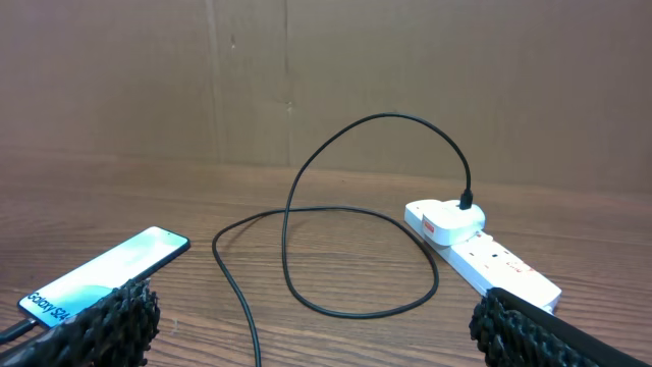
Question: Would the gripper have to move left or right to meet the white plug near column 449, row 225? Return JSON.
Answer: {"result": "right"}

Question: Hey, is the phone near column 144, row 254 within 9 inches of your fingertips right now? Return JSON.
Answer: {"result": false}

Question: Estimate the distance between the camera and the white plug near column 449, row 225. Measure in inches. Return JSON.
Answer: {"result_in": 14.6}

